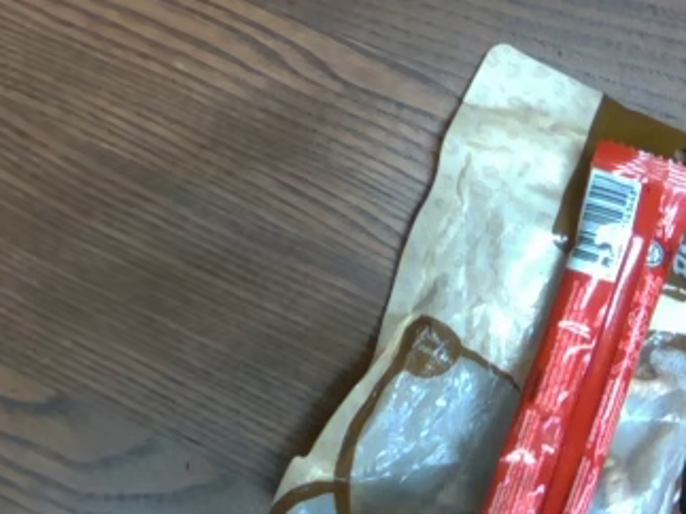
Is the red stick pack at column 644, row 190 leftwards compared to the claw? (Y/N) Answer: N
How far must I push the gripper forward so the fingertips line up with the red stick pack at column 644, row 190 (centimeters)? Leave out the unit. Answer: 12.5
